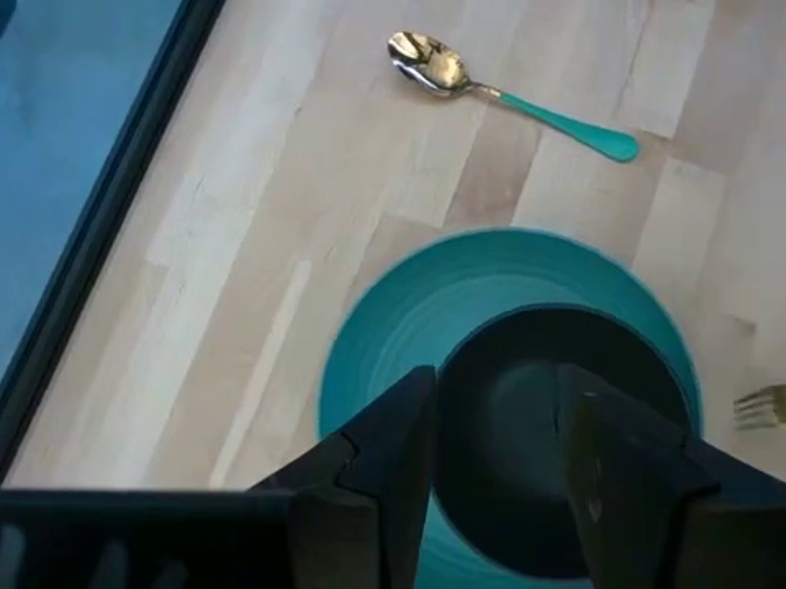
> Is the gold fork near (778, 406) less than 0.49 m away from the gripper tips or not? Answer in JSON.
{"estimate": true}
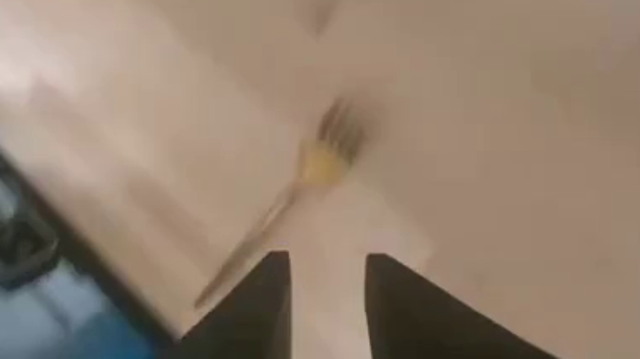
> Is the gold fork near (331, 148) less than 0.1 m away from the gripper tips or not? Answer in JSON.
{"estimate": false}
